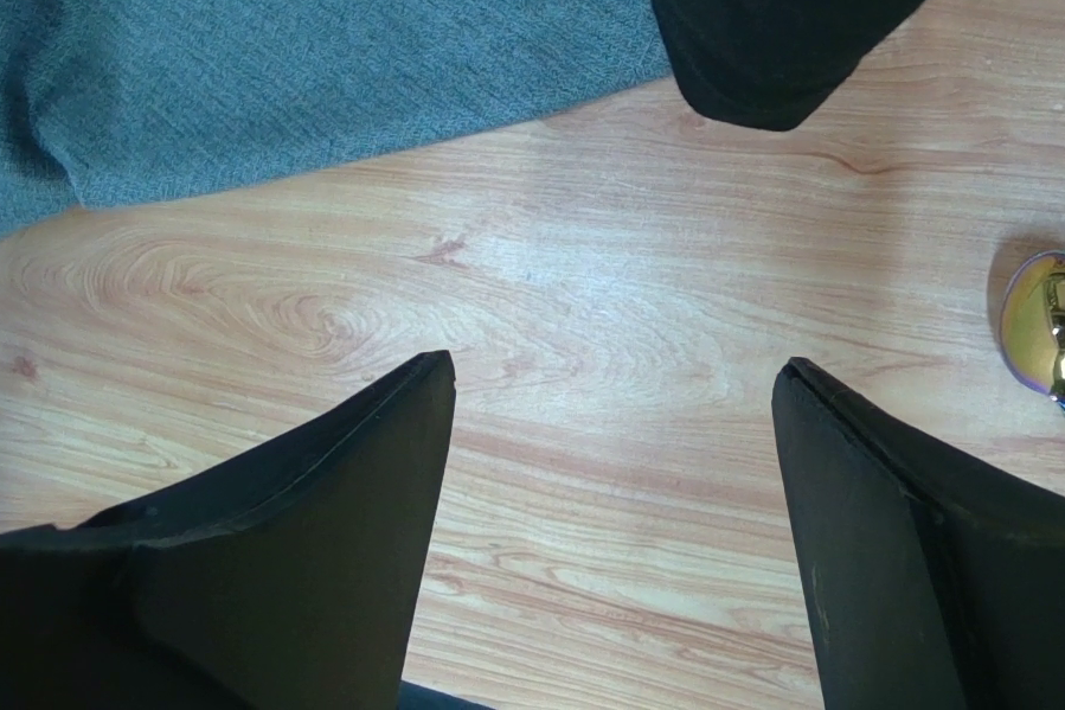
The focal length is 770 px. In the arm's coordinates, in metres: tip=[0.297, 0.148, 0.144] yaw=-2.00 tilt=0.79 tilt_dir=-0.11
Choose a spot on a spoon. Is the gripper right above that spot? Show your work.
Spoon: pixel (1062, 324)
Spot straight below the gripper: (725, 278)
Offset right in the picture ≈ 0.102 m
Offset up in the picture ≈ -0.007 m
Picture right, in the arm's axes = (cos(yaw), sin(yaw)) = (cos(-2.00), sin(-2.00)) = (-0.416, -0.909)
Picture up, in the arm's axes = (-sin(yaw), cos(yaw)) = (0.909, -0.416)
Move = offset right × picture right + offset up × picture up = 0.102 × (-0.416, -0.909) + (-0.007) × (0.909, -0.416) = (-0.049, -0.090) m
Goal = tip + move = (0.297, 0.148) + (-0.049, -0.090) = (0.248, 0.058) m
Distance to move = √((-0.049)² + (-0.090)²) = 0.102 m
Lined up (within 0.02 m)? 0.102 ≥ 0.02, so no
